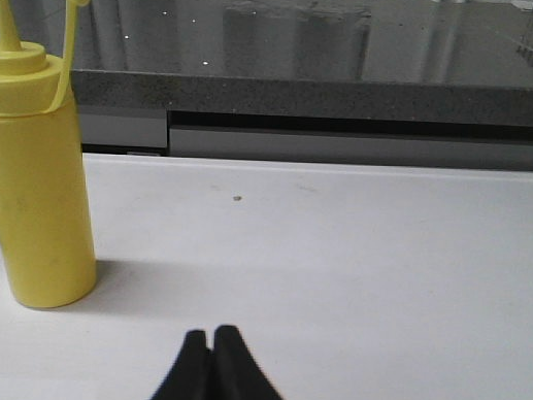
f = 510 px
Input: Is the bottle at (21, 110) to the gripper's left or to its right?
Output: left
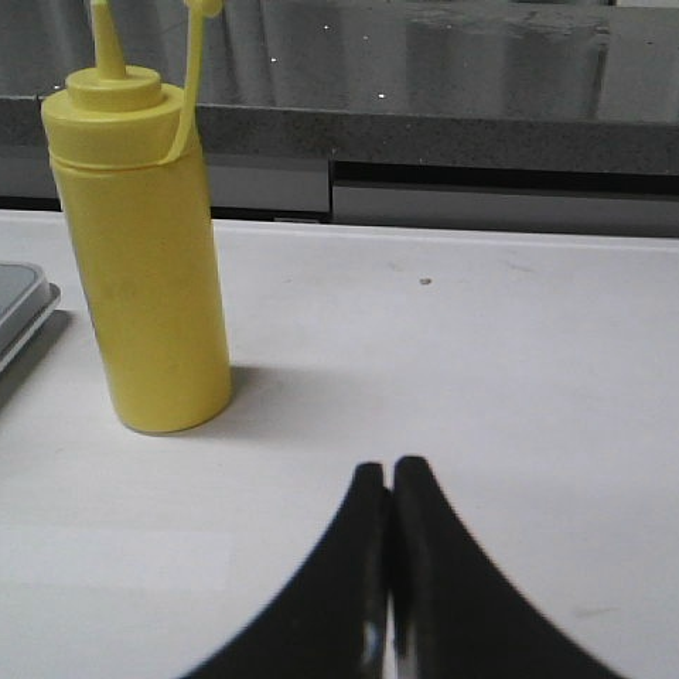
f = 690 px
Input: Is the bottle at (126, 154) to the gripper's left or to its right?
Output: left
